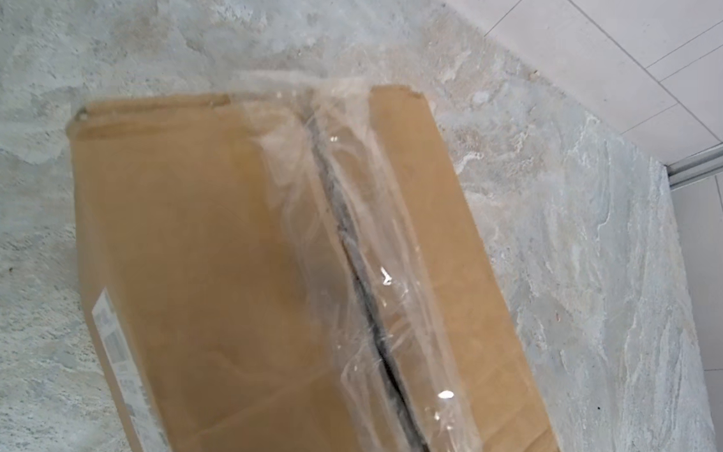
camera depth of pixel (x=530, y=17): 541 millimetres.
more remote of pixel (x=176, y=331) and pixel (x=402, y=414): Pixel (x=402, y=414).
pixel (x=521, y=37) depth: 564 millimetres.
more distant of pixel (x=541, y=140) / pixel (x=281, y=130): Pixel (x=541, y=140).
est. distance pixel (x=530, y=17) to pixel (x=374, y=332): 530 millimetres.
